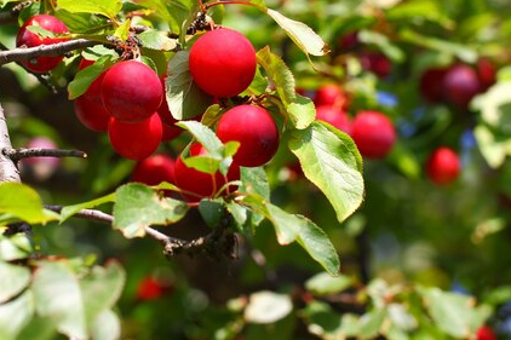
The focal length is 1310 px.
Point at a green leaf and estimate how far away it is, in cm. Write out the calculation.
Pixel: (331, 166)
Edges: (308, 127), (356, 208)
Span in pixels = √((356 − 308)² + (208 − 127)²) = 94 px
Actual span ≈ 4.0 cm
Depth = focal length × actual span / span in pixels = 1310 × 4.0 / 94 = 55.7 cm
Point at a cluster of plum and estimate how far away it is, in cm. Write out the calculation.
Pixel: (150, 114)
Edges: (17, 44), (279, 140)
Span in pixels = √((279 − 17)² + (140 − 44)²) = 279 px
Actual span ≈ 11.7 cm
Depth = focal length × actual span / span in pixels = 1310 × 11.7 / 279 = 54.9 cm
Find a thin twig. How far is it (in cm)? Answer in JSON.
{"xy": [39, 51], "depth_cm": 56.4}
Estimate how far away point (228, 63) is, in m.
0.543
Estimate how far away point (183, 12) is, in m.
0.583
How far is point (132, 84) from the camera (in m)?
0.539
